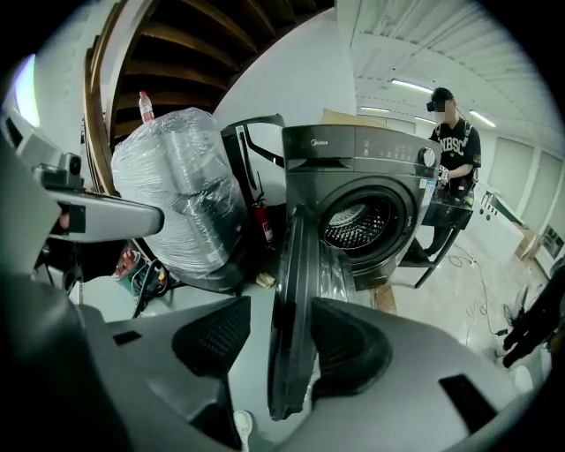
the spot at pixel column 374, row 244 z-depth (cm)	57.6
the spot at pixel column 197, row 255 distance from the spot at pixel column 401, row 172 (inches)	37.0
